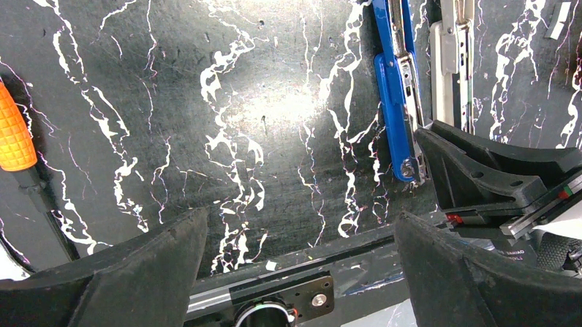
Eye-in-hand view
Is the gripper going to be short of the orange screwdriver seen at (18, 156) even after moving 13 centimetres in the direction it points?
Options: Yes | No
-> No
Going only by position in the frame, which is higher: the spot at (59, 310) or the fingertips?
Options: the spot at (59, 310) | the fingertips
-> the fingertips
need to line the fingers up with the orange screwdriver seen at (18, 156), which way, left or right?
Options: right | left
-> left
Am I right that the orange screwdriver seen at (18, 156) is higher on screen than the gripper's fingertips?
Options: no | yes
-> yes
